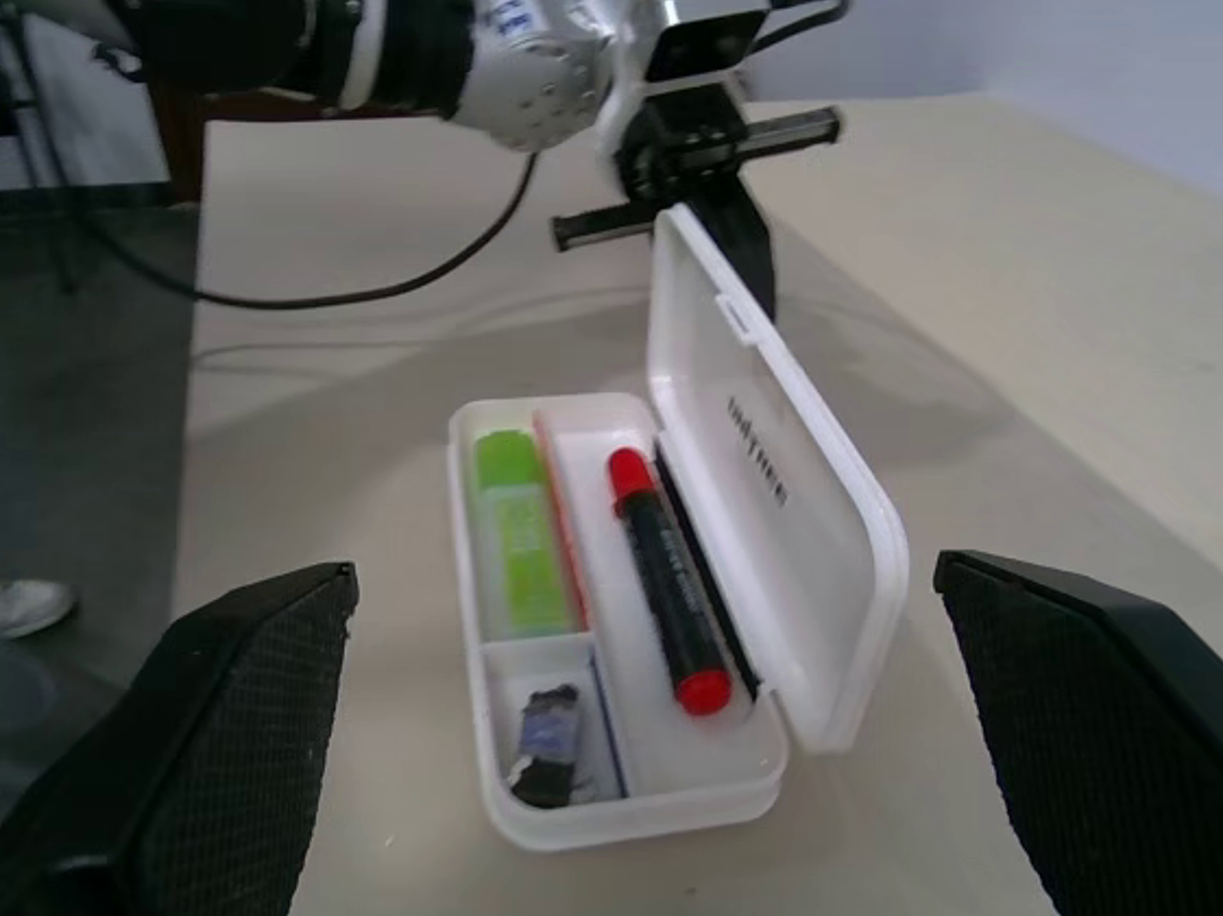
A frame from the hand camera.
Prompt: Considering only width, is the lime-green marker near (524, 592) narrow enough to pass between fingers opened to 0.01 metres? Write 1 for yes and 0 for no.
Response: 0

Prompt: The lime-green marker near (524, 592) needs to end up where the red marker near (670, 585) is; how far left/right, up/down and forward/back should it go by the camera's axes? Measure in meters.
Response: right: 0.049, then up: 0.002, then back: 0.001

